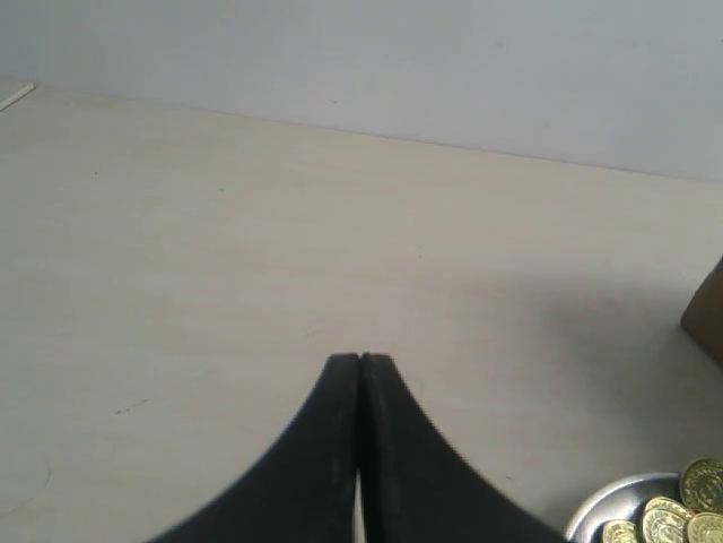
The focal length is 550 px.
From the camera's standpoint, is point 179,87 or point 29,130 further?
point 179,87

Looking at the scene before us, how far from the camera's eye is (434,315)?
1.366 ft

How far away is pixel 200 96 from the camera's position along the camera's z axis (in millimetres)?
660

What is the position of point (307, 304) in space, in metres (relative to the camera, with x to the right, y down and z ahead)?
(-0.038, 0.043, 0.406)

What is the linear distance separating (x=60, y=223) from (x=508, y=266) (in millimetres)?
371

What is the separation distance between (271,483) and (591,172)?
0.68 metres

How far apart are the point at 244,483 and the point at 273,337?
0.31m

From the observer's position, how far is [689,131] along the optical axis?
66.4 centimetres

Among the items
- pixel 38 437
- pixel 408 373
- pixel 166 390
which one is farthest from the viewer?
pixel 408 373

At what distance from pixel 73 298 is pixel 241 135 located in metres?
0.30

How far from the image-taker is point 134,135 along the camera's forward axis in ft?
1.94

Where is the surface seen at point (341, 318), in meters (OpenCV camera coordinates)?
(-0.013, 0.052, 0.399)

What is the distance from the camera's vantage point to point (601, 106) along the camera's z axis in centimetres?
65.0

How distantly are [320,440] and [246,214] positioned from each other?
1.400 ft

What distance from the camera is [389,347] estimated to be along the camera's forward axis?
0.38 meters

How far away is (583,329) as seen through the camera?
0.43 metres

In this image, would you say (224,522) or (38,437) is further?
(38,437)

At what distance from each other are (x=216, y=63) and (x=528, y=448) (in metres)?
0.52

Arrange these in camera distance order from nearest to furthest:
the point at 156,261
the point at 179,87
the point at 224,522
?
the point at 224,522
the point at 156,261
the point at 179,87

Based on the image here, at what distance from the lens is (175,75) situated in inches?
25.42

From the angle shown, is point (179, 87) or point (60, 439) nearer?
point (60, 439)

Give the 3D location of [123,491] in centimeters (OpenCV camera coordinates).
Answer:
(-11.6, 12.0, 27.6)

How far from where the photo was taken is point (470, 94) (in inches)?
25.47
